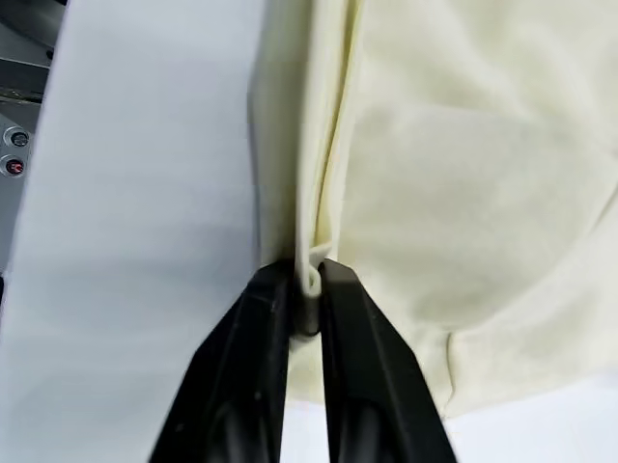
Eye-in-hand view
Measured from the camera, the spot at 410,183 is 4 inches away.
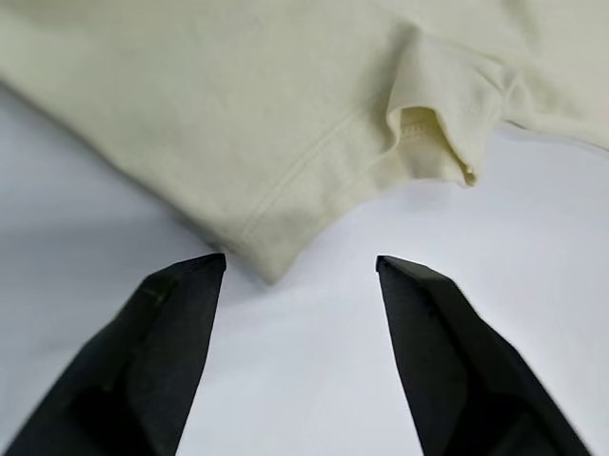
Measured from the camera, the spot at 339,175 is 5 inches away.
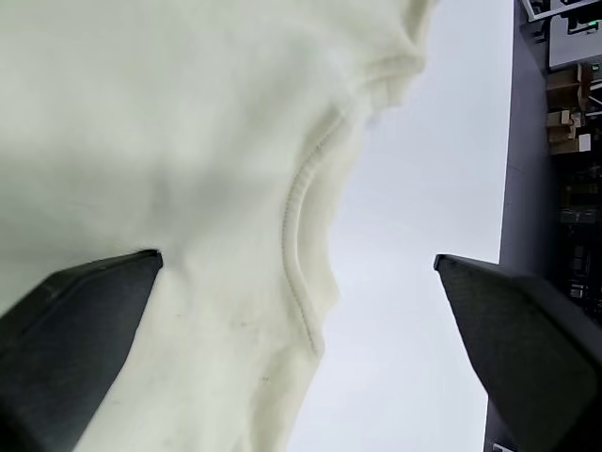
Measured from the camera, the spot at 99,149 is 3 inches away.
